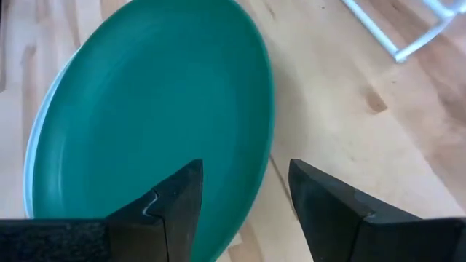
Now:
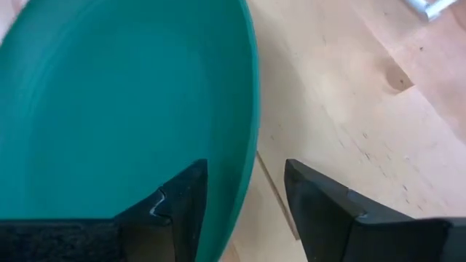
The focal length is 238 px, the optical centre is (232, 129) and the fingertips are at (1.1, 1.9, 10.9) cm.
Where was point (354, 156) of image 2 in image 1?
[342, 159]
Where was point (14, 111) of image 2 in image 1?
[74, 115]
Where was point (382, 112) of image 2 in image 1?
[364, 127]
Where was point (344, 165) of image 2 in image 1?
[334, 165]
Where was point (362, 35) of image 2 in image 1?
[351, 69]
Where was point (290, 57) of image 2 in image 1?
[297, 82]
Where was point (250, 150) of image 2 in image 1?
[265, 153]
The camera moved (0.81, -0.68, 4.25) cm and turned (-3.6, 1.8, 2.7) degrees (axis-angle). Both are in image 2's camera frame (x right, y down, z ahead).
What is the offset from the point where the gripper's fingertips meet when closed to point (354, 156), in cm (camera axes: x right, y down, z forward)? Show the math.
Match in image 1: (342, 159)
Lens distortion: small
Corrected for the turn = (342, 159) rotated by (3.6, -1.8, -2.7) degrees = (333, 139)
Parallax in x = 333 − 354 = -21 px
Pixels from centre = 333 − 232 = 101 px
Depth = (focal length × move right − pixels from centre × move ahead) ÷ parallax = (238 × 0.81 − 101 × 4.25) ÷ (-21) = (192.78 − 429.25) ÷ (-21) = -236.47 ÷ (-21) = 11.3 cm
Right of the camera = (x − centre x) × depth ÷ focal length = (354 − 232) × 11.3 ÷ 238 = 5.8 cm
Down from the camera = (y − centre y) × depth ÷ focal length = (156 − 129) × 11.3 ÷ 238 = 1.3 cm
Offset = (right, down, depth) − fingertips = (5.8, 1.3, 11.3) − (1.1, 1.9, 10.9) = (4.7, -0.6, 0.4) cm
Between the fingers? maybe
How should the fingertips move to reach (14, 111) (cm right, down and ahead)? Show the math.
Match in image 1: (74, 115)
Lens distortion: small
Corrected for the turn = (74, 115) rotated by (3.6, -1.8, -2.7) degrees = (61, 107)
Parallax in x = 61 − 14 = 47 px
Pixels from centre = 61 − 232 = -171 px
Depth = (focal length × move right − pixels from centre × move ahead) ÷ parallax = (238 × 0.81 − (-171) × 4.25) ÷ 47 = (192.78 − (-726.75)) ÷ 47 = 919.53 ÷ 47 = 19.6 cm
Right of the camera ≈ -18.2 cm
Down from the camera ≈ -1.5 cm
Offset = (right, down, depth) − fingertips = (-18.2, -1.5, 19.6) − (1.1, 1.9, 10.9) = (-19.3, -3.4, 8.7) cm
Between the fingers? no
